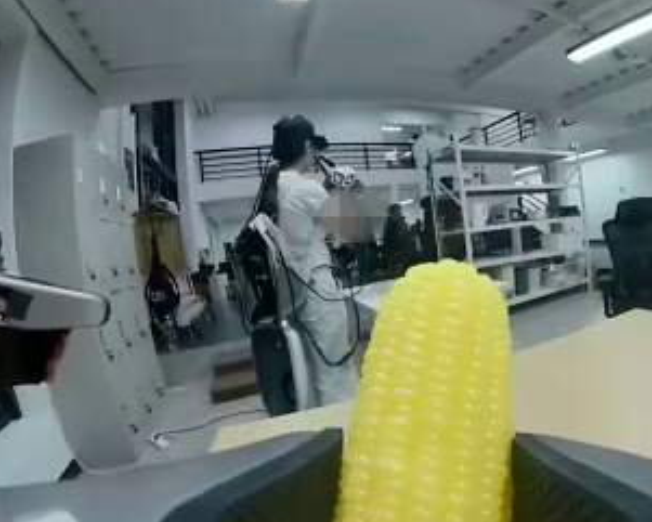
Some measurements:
What's the as-the-crow-flies distance from the point at [213, 373] to the point at [419, 98], in metres? Reply in plain English. Taking depth into account, the point at [213, 373] and the point at [419, 98] are 3.5 m apart.
Would the point at [213, 373] be more than 6 m from the camera in this shot? No
What distance separates the point at [635, 332] from the camera, in metres? Reply in plain English. The camera is separated from the point at [635, 332] by 0.5 m.
Need to know if the point at [594, 118] is further from the camera than the point at [588, 27]. Yes
